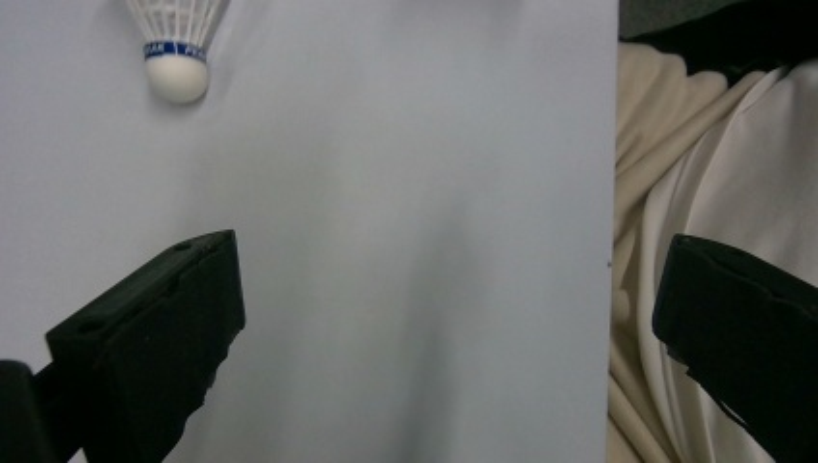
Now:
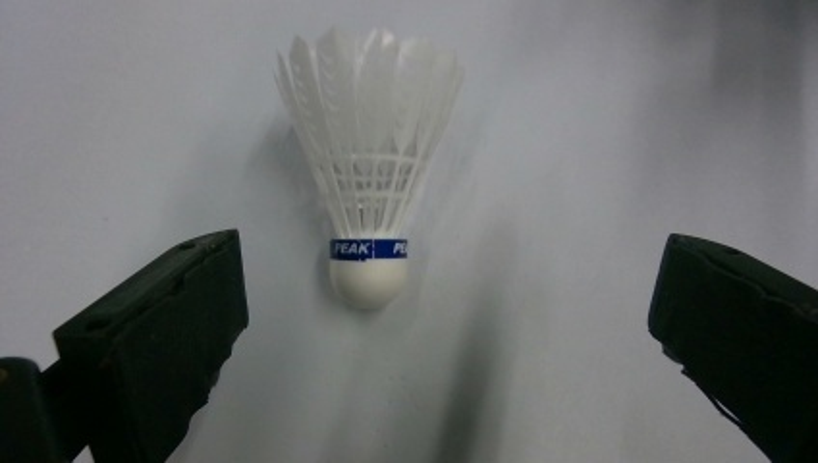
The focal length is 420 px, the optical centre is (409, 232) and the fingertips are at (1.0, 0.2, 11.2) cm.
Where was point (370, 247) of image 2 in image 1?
[168, 48]
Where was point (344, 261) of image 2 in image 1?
[150, 59]
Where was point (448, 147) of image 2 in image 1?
out of view
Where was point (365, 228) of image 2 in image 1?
[163, 34]
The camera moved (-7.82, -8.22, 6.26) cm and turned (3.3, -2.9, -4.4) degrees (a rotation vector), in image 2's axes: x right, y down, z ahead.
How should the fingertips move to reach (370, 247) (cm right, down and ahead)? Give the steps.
Same point in image 1: (168, 48)
Lens distortion: small
Corrected for the turn = (168, 48) rotated by (-3.3, 2.9, 4.4) degrees = (214, 64)
Disparity in y = 64 - 247 = -183 px
Pixels from centre = 64 - 232 = -168 px
Depth = (focal length · move down - pixels from centre · move ahead) / disparity = (420 · (-8.22) - (-168) · 6.26) / (-183) = (-3452.4 - (-1051.68)) / (-183) = -2400.72 / (-183) = 13.1 cm
Right of the camera = (x - centre x) · depth / focal length = (370 - 409) · 13.1 / 420 = -1.2 cm
Down from the camera = (y - centre y) · depth / focal length = (247 - 232) · 13.1 / 420 = 0.5 cm
From the fingertips = (right, down, depth) - fingertips = (-1.2, 0.5, 13.1) - (1.0, 0.2, 11.2) = (-2.2, 0.3, 1.9) cm
Would the fingertips close on that exact spot? no
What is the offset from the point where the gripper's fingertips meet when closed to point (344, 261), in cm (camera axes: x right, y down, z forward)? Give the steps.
Same point in image 1: (150, 59)
Lens distortion: small
Corrected for the turn = (150, 59) rotated by (-3.3, 2.9, 4.4) degrees = (196, 74)
Disparity in y = 74 - 261 = -187 px
Pixels from centre = 74 - 232 = -158 px
Depth = (focal length · move down - pixels from centre · move ahead) / disparity = (420 · (-8.22) - (-158) · 6.26) / (-187) = (-3452.4 - (-989.08)) / (-187) = -2463.32 / (-187) = 13.2 cm
Right of the camera = (x - centre x) · depth / focal length = (344 - 409) · 13.2 / 420 = -2.0 cm
Down from the camera = (y - centre y) · depth / focal length = (261 - 232) · 13.2 / 420 = 0.9 cm
From the fingertips = (right, down, depth) - fingertips = (-2.0, 0.9, 13.2) - (1.0, 0.2, 11.2) = (-3.0, 0.7, 2.0) cm
Would the fingertips close on that exact spot? no
